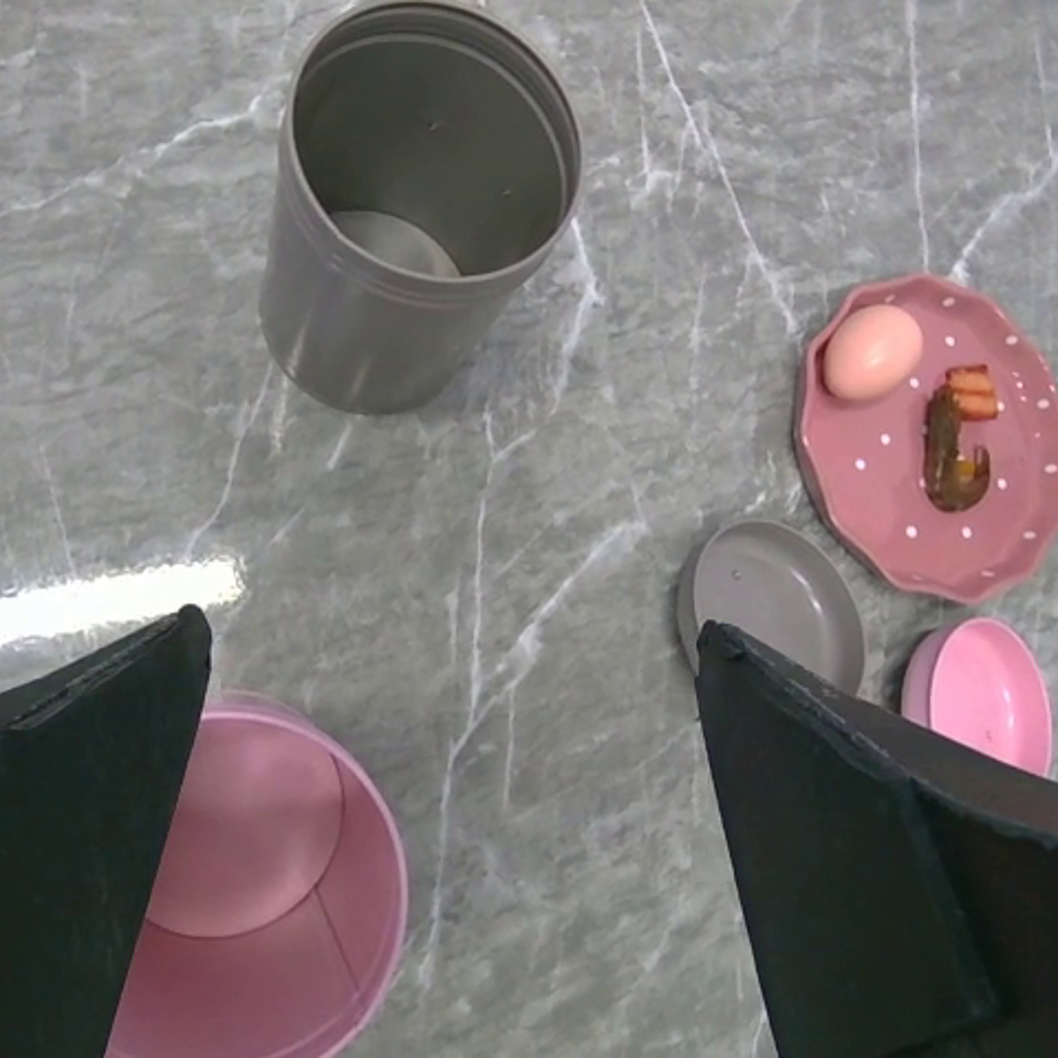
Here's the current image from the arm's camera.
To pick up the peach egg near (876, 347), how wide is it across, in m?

0.058 meters

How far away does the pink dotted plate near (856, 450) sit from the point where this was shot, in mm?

499 millimeters

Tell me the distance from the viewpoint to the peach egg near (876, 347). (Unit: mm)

469 millimeters

